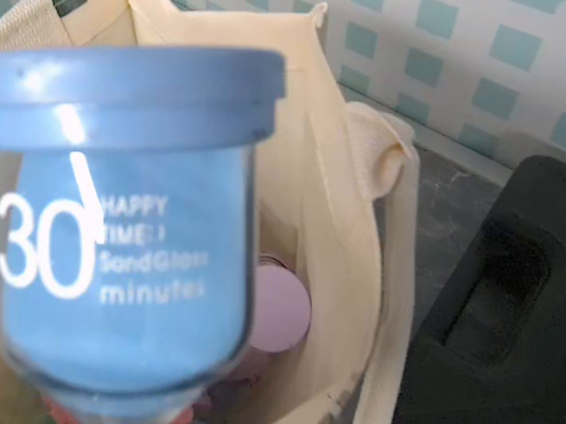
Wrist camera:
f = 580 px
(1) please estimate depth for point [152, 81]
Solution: 6.4 cm
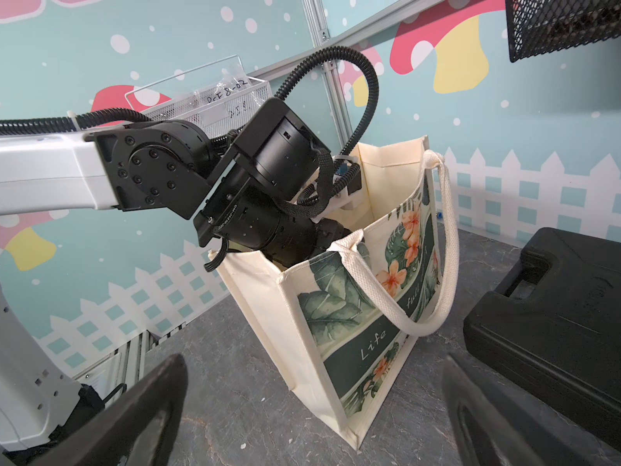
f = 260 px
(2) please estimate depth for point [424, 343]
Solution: 40.2 cm
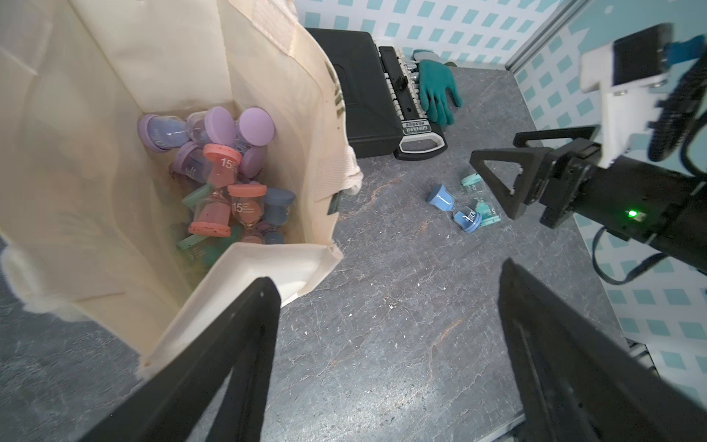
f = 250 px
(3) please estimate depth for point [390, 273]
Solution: 47.1 cm
